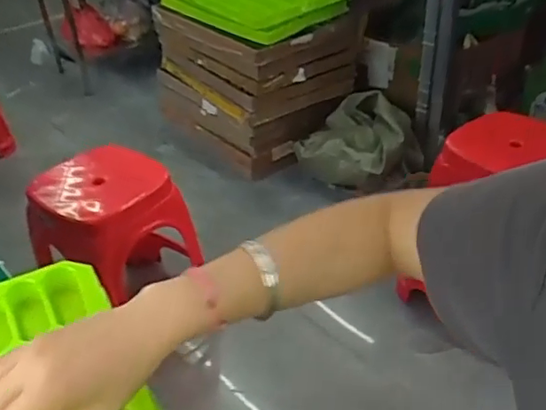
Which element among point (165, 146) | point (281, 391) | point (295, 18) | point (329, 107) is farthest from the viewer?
point (165, 146)

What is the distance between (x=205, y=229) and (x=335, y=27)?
75.4 cm

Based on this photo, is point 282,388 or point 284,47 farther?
point 284,47

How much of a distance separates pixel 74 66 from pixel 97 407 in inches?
102.87

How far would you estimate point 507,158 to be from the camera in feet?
4.080

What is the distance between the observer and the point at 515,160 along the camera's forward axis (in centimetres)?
123.5

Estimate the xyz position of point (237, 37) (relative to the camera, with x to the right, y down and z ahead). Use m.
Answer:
(-0.107, -0.512, 1.731)

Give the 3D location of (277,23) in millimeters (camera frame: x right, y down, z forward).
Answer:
(14, -527, 1638)

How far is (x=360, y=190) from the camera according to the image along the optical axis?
1.783 meters

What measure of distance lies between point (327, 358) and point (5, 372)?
3.294 feet

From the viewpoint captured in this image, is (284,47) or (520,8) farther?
(520,8)

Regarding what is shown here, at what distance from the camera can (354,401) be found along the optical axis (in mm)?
1247

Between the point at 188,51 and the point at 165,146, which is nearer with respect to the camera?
the point at 188,51

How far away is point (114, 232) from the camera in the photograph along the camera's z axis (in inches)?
49.25

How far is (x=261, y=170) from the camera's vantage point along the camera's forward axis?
2.013m

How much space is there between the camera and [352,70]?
6.212ft

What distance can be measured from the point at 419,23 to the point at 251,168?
75.6 cm

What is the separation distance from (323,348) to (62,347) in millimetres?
987

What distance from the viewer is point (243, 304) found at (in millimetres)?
413

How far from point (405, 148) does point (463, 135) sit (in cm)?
43.9

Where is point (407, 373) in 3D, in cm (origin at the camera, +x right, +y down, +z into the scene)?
(31.6, 39.5, 131.4)

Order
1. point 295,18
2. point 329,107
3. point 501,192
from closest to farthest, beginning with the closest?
point 501,192
point 295,18
point 329,107

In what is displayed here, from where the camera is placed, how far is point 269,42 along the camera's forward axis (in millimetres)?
1648
